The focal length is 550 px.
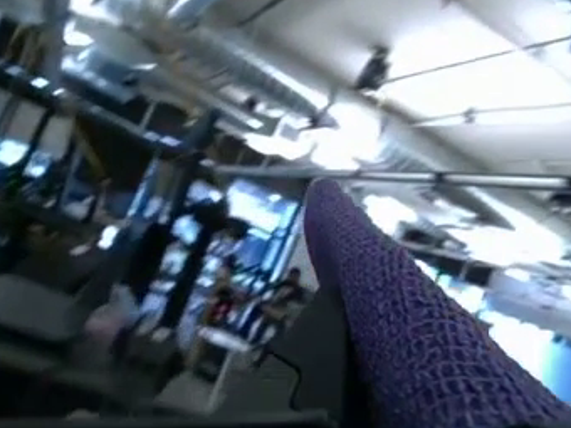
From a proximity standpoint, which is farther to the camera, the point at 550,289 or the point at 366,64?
the point at 550,289

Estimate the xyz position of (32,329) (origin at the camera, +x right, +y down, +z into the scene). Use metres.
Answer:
(-0.442, 0.203, 0.951)

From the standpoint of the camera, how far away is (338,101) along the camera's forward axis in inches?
189.97

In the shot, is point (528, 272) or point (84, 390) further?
point (528, 272)

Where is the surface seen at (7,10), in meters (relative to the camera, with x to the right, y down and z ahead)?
(-2.411, -1.762, 4.715)

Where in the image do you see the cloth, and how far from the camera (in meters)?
(412, 351), 0.074 meters

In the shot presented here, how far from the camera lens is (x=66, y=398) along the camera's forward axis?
0.888 meters

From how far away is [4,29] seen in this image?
470.7cm

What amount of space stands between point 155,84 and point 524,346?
425.2 centimetres

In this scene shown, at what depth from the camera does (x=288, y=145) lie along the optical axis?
5481mm

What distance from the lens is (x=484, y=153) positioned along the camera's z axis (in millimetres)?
4855

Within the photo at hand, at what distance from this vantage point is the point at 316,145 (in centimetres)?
541.2

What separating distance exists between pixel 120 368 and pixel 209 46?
4.060 meters

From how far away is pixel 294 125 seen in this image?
5.363 metres

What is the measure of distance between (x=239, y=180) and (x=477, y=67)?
8.467 ft

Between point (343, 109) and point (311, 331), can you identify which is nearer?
point (311, 331)

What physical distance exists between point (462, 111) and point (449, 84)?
0.363m

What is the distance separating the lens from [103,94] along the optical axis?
4990mm
